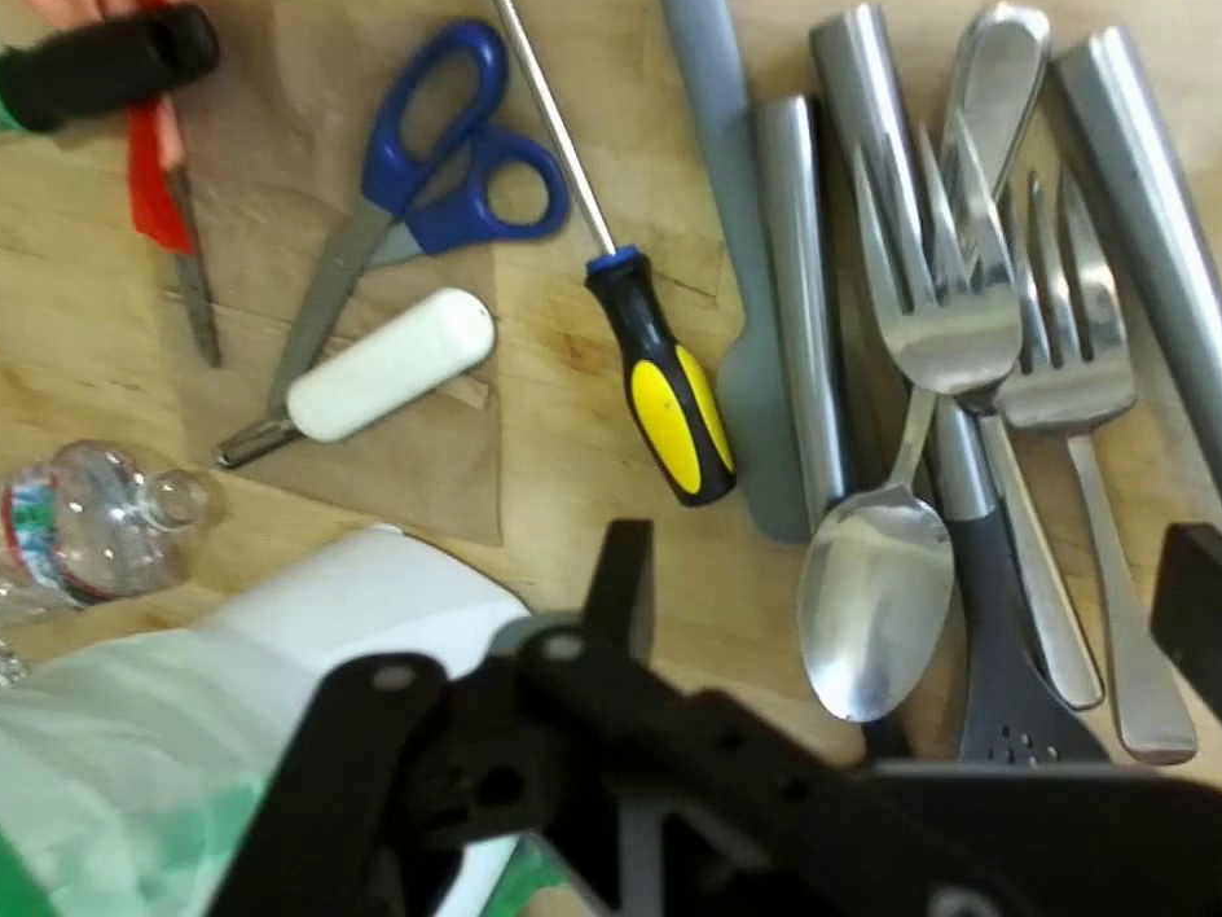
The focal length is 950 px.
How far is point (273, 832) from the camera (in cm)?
8.5
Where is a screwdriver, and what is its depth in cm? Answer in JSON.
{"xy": [667, 384], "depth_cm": 32.8}
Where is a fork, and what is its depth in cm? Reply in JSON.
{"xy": [1069, 390], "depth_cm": 29.5}
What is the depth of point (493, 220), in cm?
34.4
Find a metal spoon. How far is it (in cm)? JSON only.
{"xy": [874, 595], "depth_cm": 33.1}
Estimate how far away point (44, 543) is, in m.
0.443
